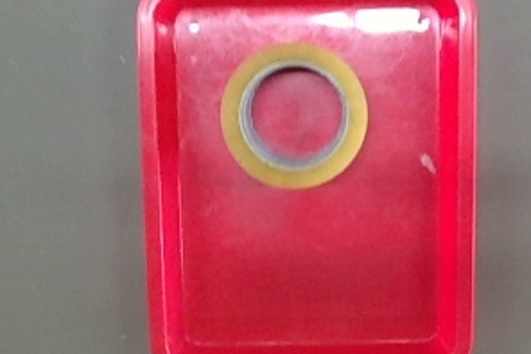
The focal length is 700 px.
Range to the red tray seen at x=309, y=106, in cm? Reply in plain English. Somewhere near 57.5 centimetres.
I'm wondering whether the tape seen at x=287, y=173 is less wide than 5.9 centimetres. no
Tell me how far into the scene the tape seen at x=287, y=173 sits, measured from the camera. Use cm. Reply in plain English. Roughly 53.6 centimetres.
